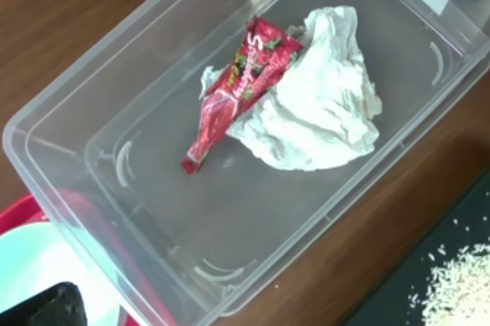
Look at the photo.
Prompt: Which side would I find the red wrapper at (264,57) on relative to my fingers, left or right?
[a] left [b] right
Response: [a]

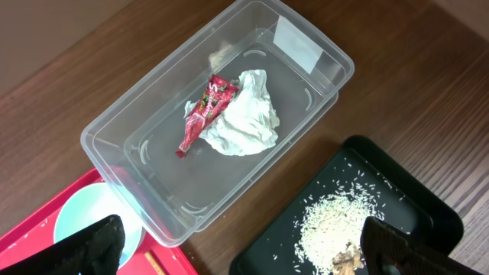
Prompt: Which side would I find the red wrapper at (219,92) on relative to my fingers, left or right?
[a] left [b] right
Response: [a]

